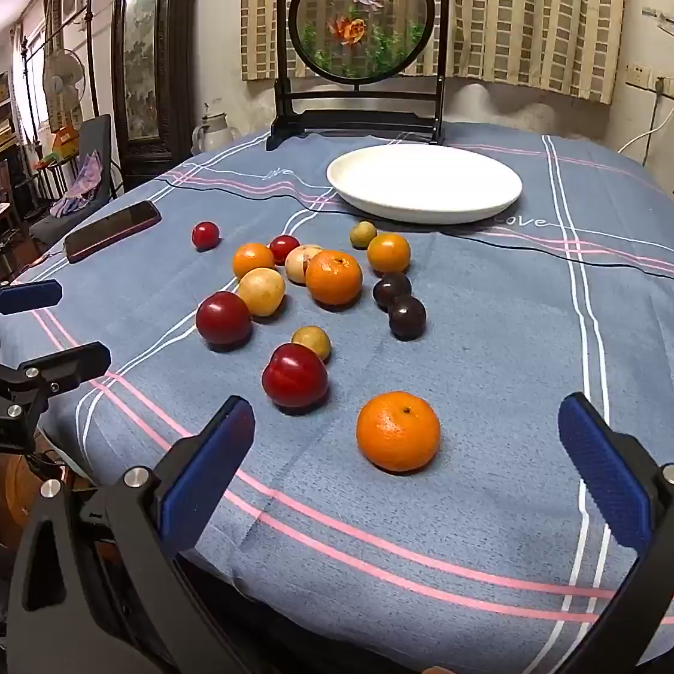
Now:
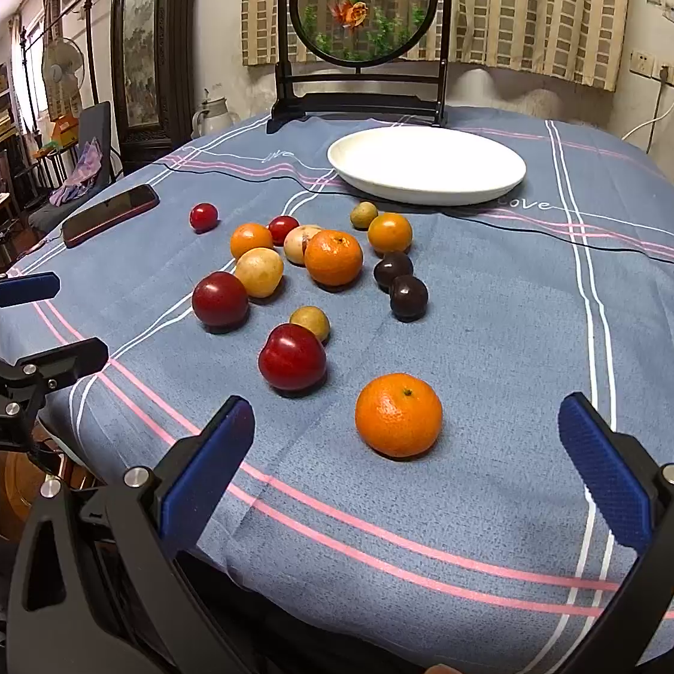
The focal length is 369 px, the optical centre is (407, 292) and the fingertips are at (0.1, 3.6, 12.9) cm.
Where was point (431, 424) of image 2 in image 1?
[430, 439]
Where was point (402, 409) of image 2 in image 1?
[401, 426]
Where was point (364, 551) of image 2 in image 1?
[366, 561]
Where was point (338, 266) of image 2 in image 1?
[338, 286]
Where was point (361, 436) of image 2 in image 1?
[362, 452]
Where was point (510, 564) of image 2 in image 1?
[506, 573]
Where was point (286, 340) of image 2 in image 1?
[289, 359]
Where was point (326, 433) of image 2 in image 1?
[329, 449]
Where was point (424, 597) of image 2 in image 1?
[423, 605]
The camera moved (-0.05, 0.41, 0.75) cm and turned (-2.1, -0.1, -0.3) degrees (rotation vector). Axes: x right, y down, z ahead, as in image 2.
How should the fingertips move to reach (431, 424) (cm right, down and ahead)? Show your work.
In image 1: (430, 439)
Lens distortion: small
Without the rotation = (430, 439) rotated by (2.1, 0.1, 0.3) degrees = (430, 424)
Parallax in x = 430 − 431 = -1 px, too small to triangulate
Depth ≈ 16.9 cm
Right of the camera ≈ 1.2 cm
Down from the camera ≈ 6.3 cm
Offset = (right, down, depth) − fingertips = (1.2, 6.3, 16.9) − (0.1, 3.6, 12.9) = (1.1, 2.7, 4.0) cm
Between the fingers? no
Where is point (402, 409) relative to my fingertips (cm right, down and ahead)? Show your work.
In image 1: (401, 426)
Lens distortion: small
Without the rotation = (401, 426) rotated by (2.1, 0.1, 0.3) degrees = (401, 411)
Parallax in y = 411 − 409 = 2 px, too small to triangulate
Depth ≈ 16.7 cm
Right of the camera ≈ -0.3 cm
Down from the camera ≈ 5.5 cm
Offset = (right, down, depth) − fingertips = (-0.3, 5.5, 16.7) − (0.1, 3.6, 12.9) = (-0.4, 1.9, 3.8) cm
Between the fingers? no
